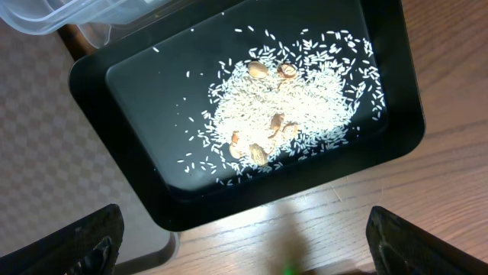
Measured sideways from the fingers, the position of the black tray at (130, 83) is 0.11 m left.
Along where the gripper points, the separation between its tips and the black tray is 0.17 m.
